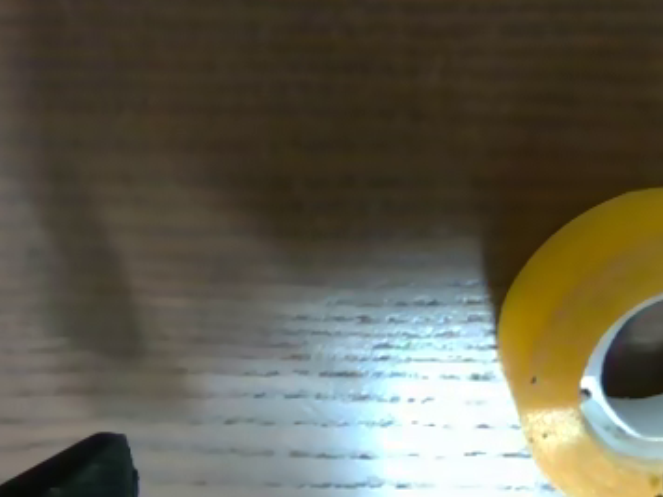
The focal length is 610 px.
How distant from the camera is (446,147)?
10.0 cm

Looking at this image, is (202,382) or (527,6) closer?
(527,6)

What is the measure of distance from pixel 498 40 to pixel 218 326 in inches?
2.71

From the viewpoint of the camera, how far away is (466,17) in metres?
0.09

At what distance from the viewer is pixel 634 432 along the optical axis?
0.10 metres

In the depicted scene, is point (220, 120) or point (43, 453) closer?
point (220, 120)

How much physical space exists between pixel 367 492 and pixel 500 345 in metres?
0.04

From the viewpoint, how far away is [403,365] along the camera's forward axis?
0.11 metres

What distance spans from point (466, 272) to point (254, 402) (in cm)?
4.7

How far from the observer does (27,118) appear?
10.3 cm

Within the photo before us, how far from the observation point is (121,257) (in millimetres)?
109

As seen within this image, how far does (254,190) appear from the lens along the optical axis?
0.10m

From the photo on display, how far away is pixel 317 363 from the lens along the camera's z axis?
0.372 feet

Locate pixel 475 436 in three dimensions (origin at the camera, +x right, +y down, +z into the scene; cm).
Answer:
(2.9, 3.7, 11.6)

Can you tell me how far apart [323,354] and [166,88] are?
0.174ft

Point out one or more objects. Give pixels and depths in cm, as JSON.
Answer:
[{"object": "tape roll", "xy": [565, 330], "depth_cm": 8.8}]

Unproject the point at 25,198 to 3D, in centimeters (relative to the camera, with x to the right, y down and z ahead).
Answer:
(-5.1, -0.8, 10.7)
